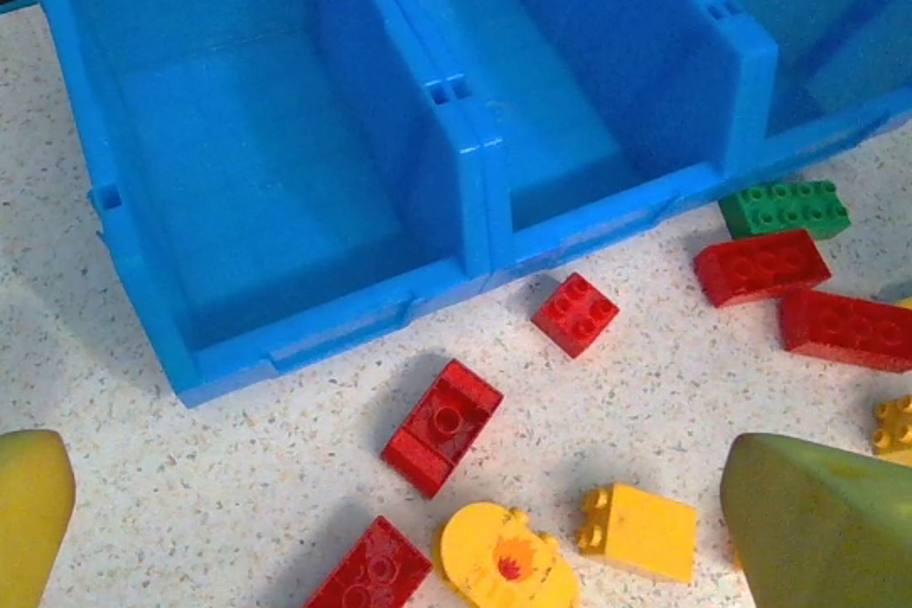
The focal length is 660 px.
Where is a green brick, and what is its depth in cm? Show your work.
Location: (798, 204)
Edge pixels: (722, 209), (845, 209)
Apparent size = 845 - 722 = 123 px
True size ≈ 7.0 cm
Depth = focal length × true size / apparent size = 660 × 7.0 / 123 = 37.6 cm
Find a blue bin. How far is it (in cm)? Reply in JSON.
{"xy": [285, 174], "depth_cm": 39.0}
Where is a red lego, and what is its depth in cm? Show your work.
Location: (427, 447)
Edge pixels: (406, 475), (479, 378)
Apparent size = √((479 - 406)² + (475 - 378)²) = 121 px
True size ≈ 5.9 cm
Depth = focal length × true size / apparent size = 660 × 5.9 / 121 = 32.2 cm
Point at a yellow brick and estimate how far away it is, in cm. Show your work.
Location: (638, 531)
Edge pixels: (628, 569), (650, 493)
Apparent size = √((650 - 628)² + (569 - 493)²) = 79 px
True size ≈ 3.4 cm
Depth = focal length × true size / apparent size = 660 × 3.4 / 79 = 28.4 cm
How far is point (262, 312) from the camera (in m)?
0.351
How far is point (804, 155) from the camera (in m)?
0.375
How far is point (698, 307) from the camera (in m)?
0.372
